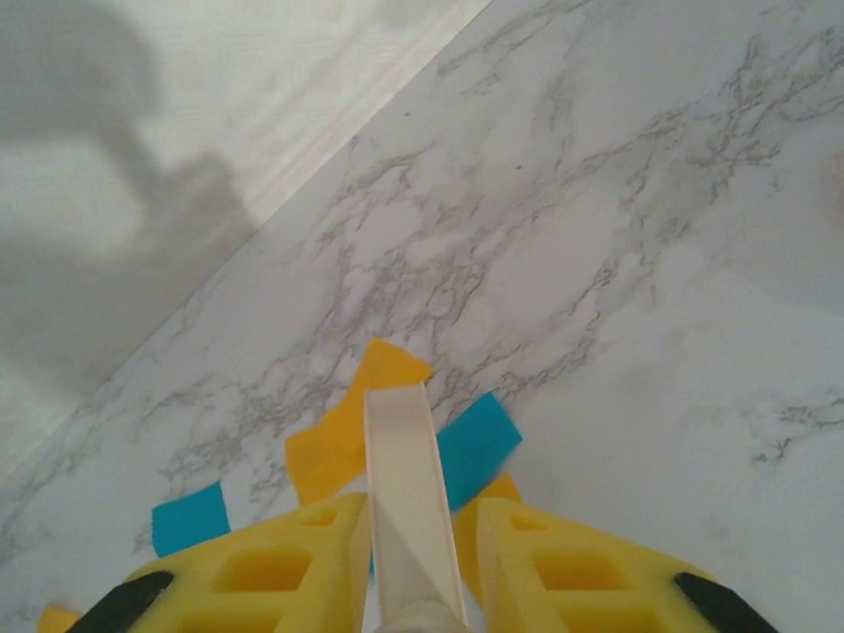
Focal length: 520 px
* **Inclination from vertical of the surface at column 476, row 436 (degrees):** 87°
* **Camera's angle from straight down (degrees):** 38°
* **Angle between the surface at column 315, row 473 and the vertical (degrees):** 87°
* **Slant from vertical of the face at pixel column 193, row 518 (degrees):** 78°
